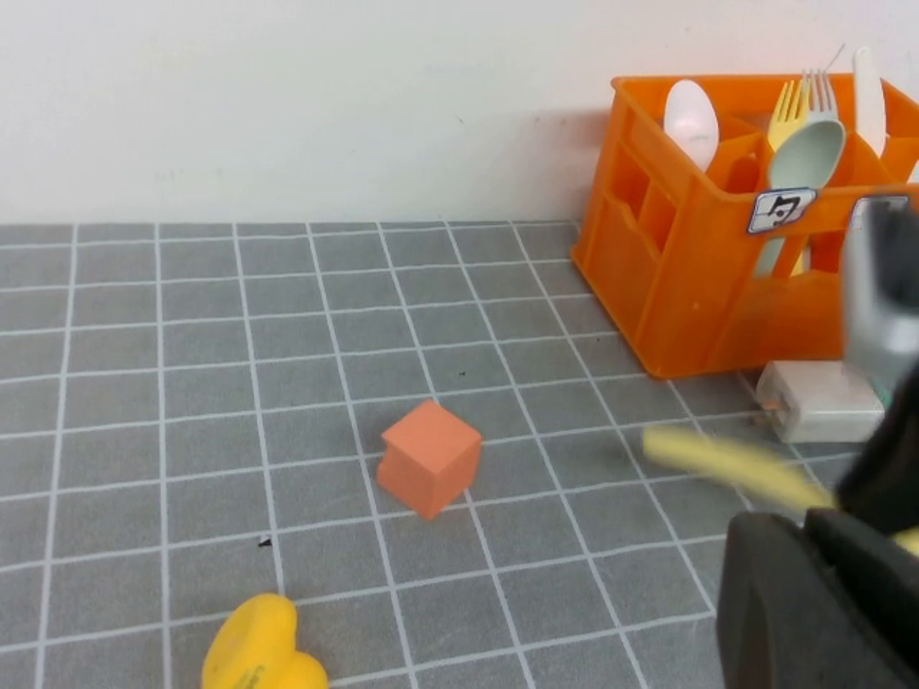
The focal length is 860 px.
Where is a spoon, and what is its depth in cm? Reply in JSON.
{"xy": [691, 121], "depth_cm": 51.2}
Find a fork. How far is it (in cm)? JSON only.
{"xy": [790, 115], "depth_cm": 53.7}
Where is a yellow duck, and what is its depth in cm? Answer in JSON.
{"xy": [253, 653], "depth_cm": 33.9}
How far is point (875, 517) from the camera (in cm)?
38.3
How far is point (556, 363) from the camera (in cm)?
55.7
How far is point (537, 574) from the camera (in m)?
0.432
